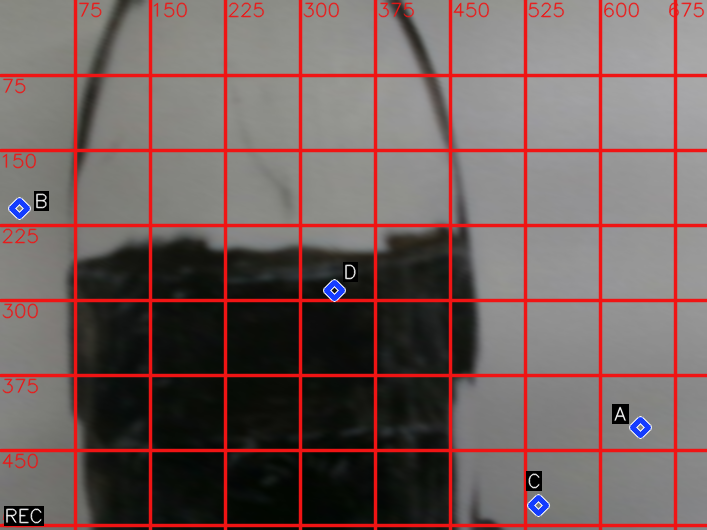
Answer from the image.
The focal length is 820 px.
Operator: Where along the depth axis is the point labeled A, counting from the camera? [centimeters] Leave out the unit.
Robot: 12.2
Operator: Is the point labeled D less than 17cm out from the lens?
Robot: yep
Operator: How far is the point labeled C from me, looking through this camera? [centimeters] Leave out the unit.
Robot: 12.5
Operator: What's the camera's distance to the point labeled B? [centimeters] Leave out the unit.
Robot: 12.3
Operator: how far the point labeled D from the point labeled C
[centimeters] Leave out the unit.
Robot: 6.6
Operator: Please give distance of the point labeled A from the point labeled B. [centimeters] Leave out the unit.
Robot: 9.8
